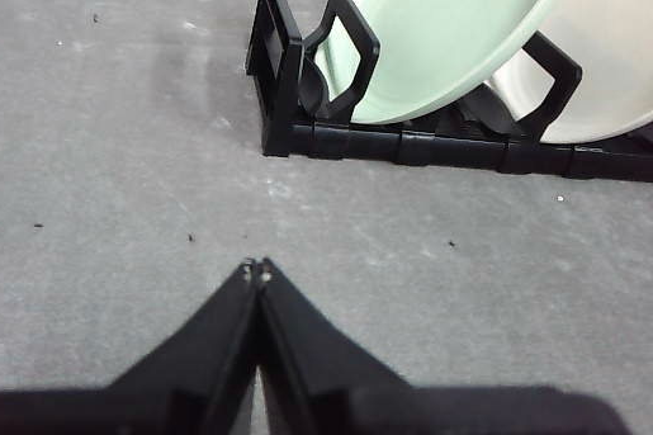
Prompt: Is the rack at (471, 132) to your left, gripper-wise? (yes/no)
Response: No.

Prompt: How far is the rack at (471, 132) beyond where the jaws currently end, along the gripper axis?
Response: 0.267 metres more.

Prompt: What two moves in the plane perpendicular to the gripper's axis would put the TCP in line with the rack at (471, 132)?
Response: You'd move 0.149 metres to the right and 0.049 metres down.

